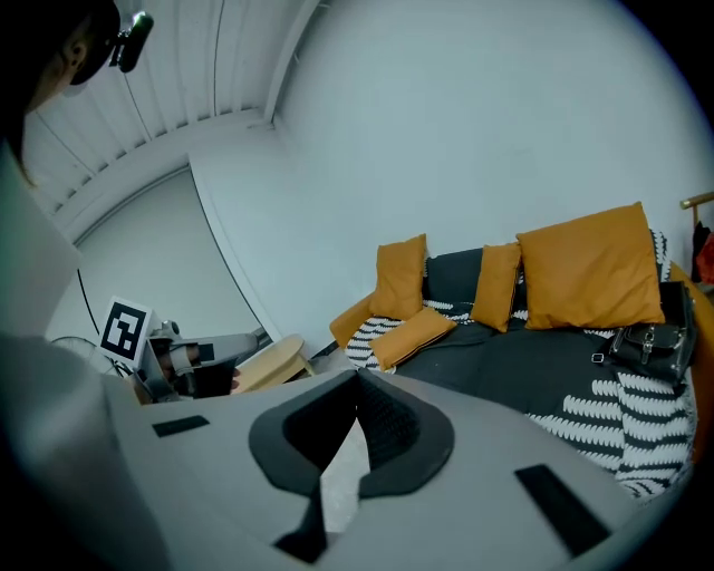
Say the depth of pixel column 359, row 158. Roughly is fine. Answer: 40 in
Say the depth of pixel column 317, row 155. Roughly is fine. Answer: 51 in
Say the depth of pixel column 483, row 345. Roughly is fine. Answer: 21 in
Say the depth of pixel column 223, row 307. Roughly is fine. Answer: 53 in
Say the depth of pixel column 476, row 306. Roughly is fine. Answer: 26 in
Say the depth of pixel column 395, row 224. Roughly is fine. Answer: 43 in
